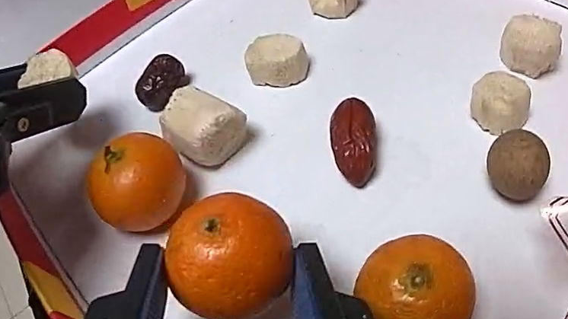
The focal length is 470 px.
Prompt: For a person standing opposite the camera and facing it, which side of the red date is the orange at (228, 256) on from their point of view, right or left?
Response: right

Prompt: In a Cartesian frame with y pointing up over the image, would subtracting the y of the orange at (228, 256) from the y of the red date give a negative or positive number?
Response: positive

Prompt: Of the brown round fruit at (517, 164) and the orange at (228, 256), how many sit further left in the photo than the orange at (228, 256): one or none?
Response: none

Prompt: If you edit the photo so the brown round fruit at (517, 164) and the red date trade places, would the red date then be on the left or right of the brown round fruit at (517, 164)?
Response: right

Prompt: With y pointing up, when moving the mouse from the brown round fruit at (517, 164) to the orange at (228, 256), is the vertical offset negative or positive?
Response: negative

